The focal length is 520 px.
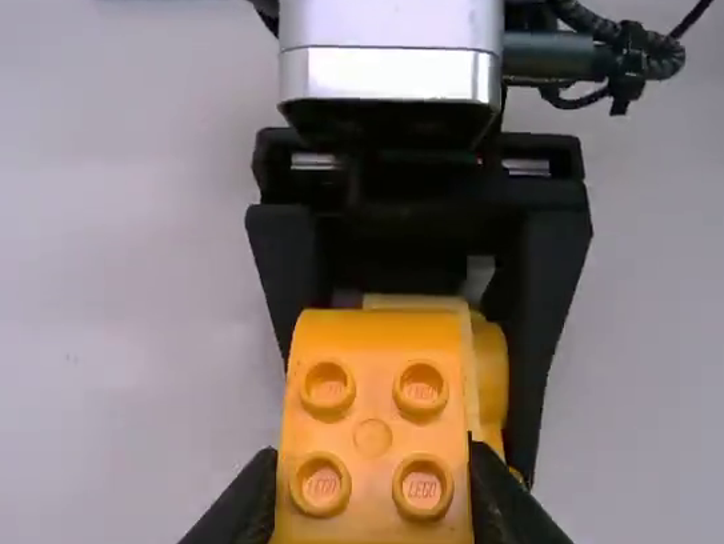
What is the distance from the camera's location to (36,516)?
0.16 metres

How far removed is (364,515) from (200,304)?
5.94 inches

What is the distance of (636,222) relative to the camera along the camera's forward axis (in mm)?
235

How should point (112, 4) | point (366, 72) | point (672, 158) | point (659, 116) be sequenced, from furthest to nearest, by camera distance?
point (112, 4), point (659, 116), point (672, 158), point (366, 72)

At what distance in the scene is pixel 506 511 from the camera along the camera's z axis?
2.64 inches

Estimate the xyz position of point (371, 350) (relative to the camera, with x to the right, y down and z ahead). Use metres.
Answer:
(0.002, 0.015, 0.097)

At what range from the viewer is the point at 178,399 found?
0.19 m

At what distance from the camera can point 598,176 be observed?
0.839 ft

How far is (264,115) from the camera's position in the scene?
0.975ft

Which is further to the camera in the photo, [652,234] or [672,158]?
[672,158]

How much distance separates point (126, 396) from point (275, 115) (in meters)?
0.18

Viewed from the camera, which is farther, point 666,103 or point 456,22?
point 666,103

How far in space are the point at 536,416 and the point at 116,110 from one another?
286mm

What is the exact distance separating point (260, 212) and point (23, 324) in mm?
132

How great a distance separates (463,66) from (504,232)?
2.96 inches

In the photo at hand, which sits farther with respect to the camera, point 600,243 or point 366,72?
point 600,243

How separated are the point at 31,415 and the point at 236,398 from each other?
0.07 m

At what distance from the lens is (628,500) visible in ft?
0.52

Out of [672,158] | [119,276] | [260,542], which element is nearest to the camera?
[260,542]

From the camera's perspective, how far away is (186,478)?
0.17m

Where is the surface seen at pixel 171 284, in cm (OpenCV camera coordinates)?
(-8.1, 0.5, 22.1)

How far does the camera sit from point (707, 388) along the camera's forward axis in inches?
7.15

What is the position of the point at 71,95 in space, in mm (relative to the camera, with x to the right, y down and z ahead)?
(-176, -107, 319)
